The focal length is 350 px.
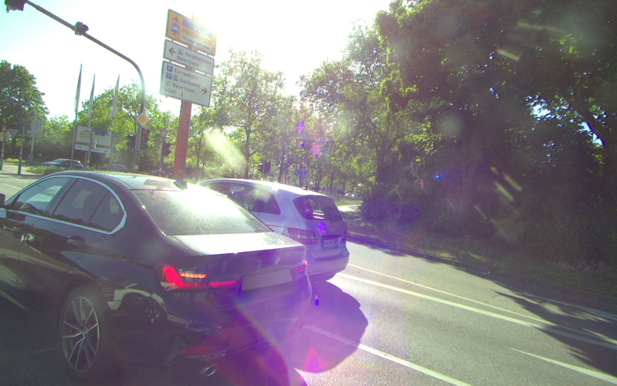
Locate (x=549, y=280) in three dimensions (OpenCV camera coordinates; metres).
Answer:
(6.19, 2.16, 9.19)

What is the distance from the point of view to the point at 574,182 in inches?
573

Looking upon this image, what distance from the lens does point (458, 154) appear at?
12.9 meters

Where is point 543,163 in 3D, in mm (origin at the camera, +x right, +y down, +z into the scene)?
(9846, -1200, 14983)

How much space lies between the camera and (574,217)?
12.0m

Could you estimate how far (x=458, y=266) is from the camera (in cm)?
1057

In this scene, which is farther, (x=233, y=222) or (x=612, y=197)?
(x=612, y=197)

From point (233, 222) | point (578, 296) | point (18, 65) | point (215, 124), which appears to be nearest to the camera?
point (233, 222)

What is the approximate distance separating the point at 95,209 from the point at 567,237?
12893 mm

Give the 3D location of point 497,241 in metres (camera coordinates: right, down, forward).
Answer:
(6.49, 1.62, 12.25)

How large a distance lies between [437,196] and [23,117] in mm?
60428

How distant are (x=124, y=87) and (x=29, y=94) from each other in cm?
2603

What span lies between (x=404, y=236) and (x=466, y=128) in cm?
472

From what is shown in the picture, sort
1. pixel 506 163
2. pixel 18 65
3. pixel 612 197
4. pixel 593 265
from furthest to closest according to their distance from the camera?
pixel 18 65 → pixel 506 163 → pixel 612 197 → pixel 593 265

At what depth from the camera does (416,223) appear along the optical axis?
15.3 meters

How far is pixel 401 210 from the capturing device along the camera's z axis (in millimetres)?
15414

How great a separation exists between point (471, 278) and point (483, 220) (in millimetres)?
4979

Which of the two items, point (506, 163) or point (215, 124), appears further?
point (215, 124)

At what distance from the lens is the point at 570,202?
517 inches

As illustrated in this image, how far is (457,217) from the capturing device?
46.0 feet

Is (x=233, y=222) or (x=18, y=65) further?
(x=18, y=65)

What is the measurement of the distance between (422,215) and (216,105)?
24414 millimetres

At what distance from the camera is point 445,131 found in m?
11.9
